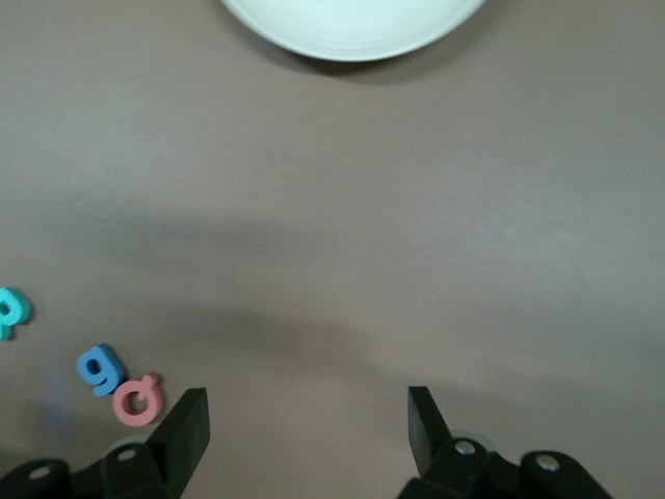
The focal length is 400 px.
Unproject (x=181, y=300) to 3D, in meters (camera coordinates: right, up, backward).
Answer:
(-0.108, -0.035, -0.282)

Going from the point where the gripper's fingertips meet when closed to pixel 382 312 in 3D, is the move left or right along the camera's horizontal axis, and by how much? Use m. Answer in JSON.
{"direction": "right", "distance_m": 0.044}

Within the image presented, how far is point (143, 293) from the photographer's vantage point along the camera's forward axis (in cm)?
28.3

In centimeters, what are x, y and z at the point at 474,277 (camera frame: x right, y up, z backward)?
(9.4, -1.7, -27.1)

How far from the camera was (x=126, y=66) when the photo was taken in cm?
27.7

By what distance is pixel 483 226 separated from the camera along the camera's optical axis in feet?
0.885

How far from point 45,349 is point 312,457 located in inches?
8.18

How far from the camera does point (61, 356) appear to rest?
28.8 cm

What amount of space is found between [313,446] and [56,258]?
0.227 metres

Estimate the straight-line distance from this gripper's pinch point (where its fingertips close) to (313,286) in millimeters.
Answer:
119

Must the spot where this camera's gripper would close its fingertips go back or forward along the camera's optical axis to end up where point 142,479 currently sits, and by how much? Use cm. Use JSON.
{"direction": "back", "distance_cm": 6.9}

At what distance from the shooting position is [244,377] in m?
0.282

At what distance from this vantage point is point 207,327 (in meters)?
0.282

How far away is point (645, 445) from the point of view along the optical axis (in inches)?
10.64

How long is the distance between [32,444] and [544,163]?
1.356 ft

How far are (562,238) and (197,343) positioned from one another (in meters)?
0.260

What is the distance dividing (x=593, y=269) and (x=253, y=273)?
0.756 ft

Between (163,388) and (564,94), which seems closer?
(564,94)

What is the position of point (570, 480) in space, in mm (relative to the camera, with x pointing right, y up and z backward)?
(55, -54, -93)

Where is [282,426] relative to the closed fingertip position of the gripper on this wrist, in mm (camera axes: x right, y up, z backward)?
(-26, -64, -118)

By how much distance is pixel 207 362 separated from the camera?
283mm

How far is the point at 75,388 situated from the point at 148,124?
197mm

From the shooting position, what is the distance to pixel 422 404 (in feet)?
0.441
